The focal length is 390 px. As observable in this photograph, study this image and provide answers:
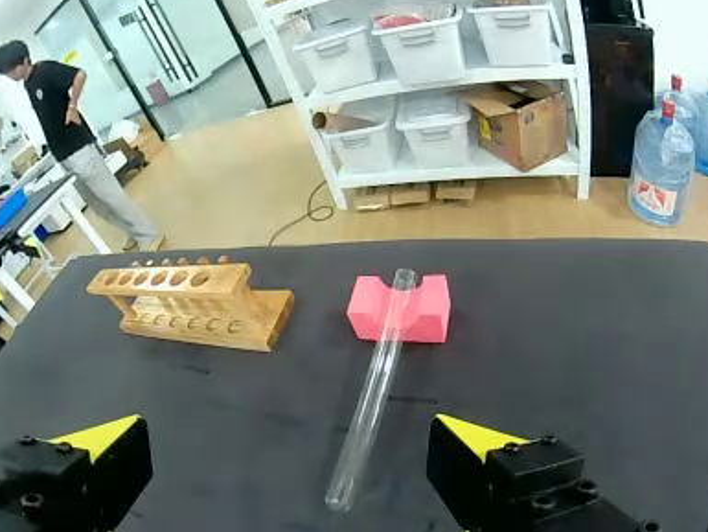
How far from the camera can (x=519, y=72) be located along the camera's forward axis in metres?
1.173

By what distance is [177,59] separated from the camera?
3438 millimetres

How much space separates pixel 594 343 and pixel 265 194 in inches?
86.08

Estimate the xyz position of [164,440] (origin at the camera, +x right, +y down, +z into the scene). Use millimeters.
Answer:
(-176, 167, 310)

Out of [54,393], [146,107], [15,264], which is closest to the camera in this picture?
[54,393]

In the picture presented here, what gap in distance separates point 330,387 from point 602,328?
241 millimetres

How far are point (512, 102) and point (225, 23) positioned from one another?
2.888 meters

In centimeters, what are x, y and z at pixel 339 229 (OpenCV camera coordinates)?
(-6.7, -17.1, 180.6)

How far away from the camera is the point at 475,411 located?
0.876 feet

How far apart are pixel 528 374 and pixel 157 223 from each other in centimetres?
275.5

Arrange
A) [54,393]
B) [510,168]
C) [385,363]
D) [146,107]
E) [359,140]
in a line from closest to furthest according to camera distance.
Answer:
[385,363] → [54,393] → [510,168] → [359,140] → [146,107]

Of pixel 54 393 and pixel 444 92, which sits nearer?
pixel 54 393

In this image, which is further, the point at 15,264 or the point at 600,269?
the point at 15,264

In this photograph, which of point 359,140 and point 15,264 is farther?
point 15,264

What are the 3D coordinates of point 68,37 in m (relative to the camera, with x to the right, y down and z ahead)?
(-3.448, -3.015, 3.297)

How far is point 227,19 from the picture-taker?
9.552 feet

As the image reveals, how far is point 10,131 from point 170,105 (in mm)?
2135

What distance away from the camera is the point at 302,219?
1.951 m

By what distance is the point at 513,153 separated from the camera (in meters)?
1.419

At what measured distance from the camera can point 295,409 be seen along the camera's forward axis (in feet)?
1.014

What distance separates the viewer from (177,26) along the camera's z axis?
313.6 cm

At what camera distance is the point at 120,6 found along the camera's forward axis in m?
3.011

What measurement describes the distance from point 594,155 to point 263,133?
251.1 cm
